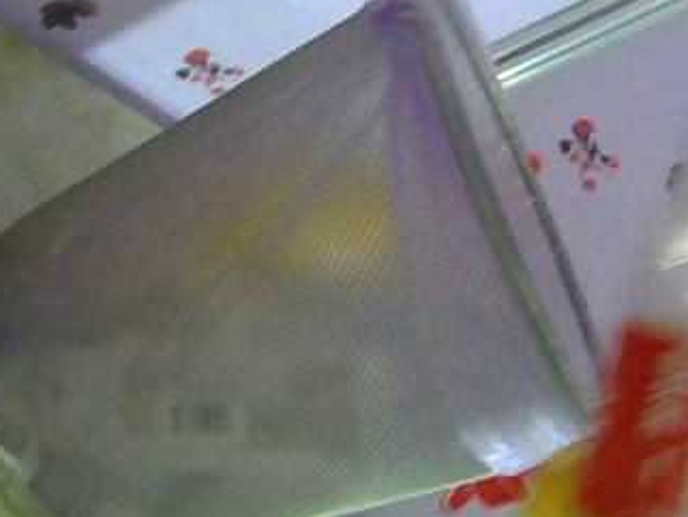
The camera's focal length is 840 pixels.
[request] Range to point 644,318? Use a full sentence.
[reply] In camera coordinates, point 644,318 has a depth of 6.6 inches.
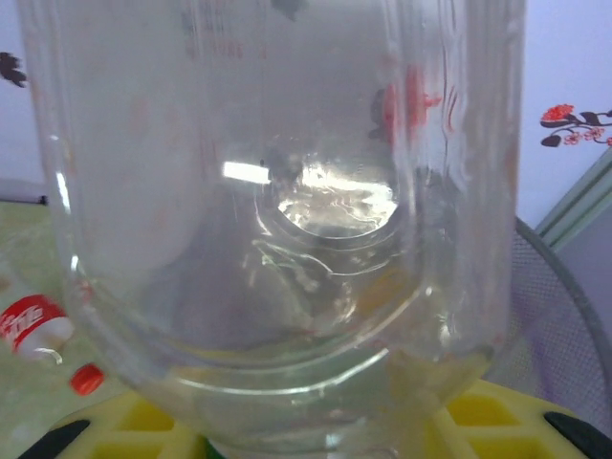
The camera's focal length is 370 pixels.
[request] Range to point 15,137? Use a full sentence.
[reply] In camera coordinates, point 15,137 has a depth of 19.5 inches.
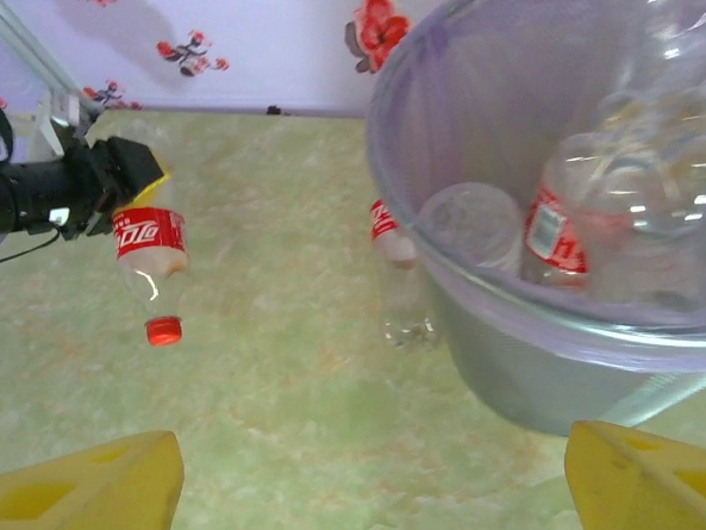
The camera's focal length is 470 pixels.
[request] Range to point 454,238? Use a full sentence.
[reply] In camera coordinates, point 454,238 has a depth of 11.6 inches.
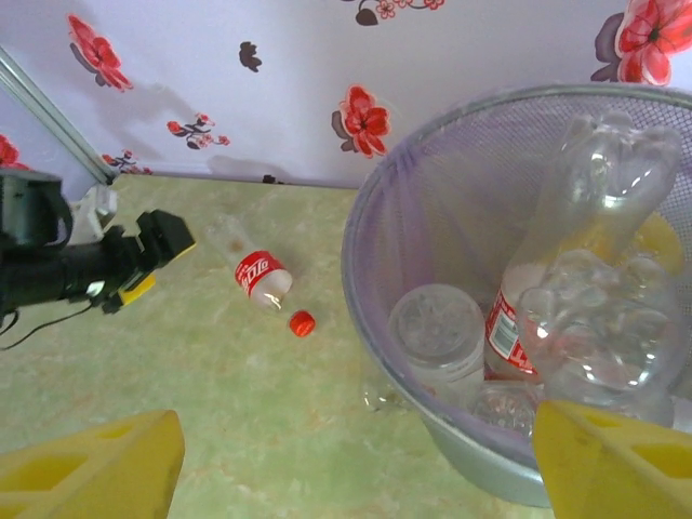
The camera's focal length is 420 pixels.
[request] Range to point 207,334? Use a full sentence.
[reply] In camera coordinates, point 207,334 has a depth of 22.9 inches.
